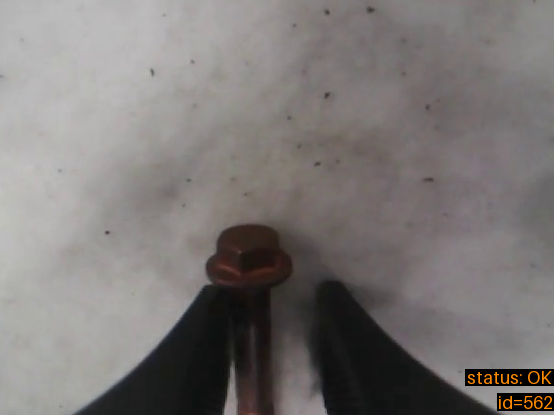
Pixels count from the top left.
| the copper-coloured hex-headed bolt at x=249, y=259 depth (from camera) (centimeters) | 11 |
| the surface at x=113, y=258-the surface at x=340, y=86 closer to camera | surface at x=340, y=86 |
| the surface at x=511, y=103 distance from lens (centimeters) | 10 |
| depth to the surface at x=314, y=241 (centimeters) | 12 |
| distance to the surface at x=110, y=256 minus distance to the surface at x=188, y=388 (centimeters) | 6 |
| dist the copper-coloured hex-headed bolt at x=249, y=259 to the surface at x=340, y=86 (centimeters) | 4 |
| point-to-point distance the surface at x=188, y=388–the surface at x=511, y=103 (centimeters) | 9 |
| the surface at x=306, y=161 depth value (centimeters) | 11 |
